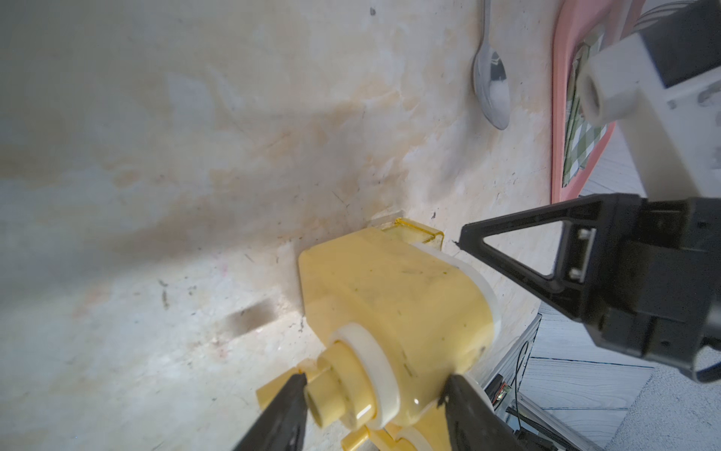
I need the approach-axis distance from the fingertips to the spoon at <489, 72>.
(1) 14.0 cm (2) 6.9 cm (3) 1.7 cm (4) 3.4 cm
(1) 14.0 cm
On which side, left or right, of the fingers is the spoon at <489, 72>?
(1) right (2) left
(1) right
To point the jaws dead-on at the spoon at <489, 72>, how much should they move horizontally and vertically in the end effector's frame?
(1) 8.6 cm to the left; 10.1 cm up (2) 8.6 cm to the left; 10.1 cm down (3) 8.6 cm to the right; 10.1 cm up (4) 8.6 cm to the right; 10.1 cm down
(3) 8.6 cm to the right; 10.1 cm up
